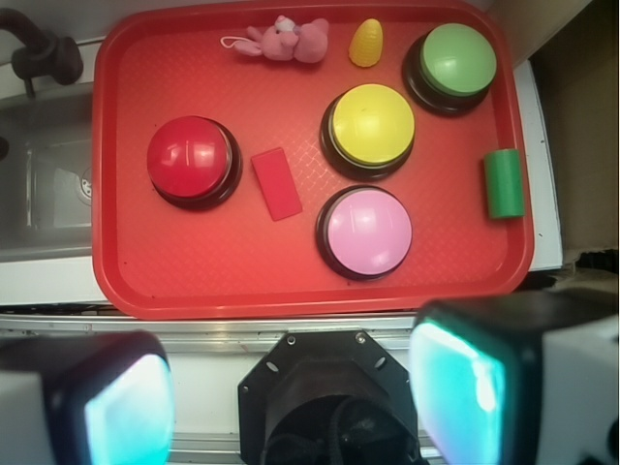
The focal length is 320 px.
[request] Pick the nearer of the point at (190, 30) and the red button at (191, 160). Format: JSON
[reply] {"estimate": "red button at (191, 160)"}
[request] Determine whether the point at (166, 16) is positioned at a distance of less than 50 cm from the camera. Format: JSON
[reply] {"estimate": true}
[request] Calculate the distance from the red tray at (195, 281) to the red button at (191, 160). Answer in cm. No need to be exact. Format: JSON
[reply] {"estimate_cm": 11}
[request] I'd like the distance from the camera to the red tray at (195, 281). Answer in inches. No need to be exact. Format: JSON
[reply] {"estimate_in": 12}
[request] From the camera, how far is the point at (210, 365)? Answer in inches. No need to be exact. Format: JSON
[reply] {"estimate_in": 11}
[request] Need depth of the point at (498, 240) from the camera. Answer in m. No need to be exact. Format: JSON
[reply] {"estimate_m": 0.30}
